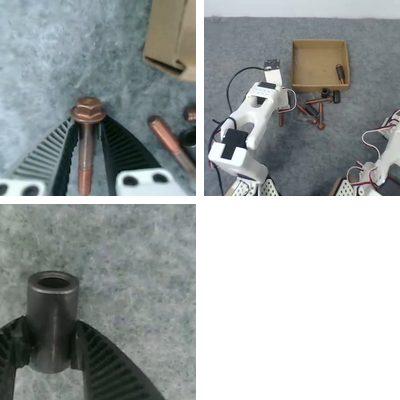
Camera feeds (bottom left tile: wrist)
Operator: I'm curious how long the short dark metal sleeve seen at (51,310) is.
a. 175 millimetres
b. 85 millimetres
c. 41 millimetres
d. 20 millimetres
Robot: c
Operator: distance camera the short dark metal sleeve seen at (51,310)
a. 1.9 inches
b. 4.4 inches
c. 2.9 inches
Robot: b
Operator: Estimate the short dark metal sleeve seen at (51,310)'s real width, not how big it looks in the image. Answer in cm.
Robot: 1.8 centimetres
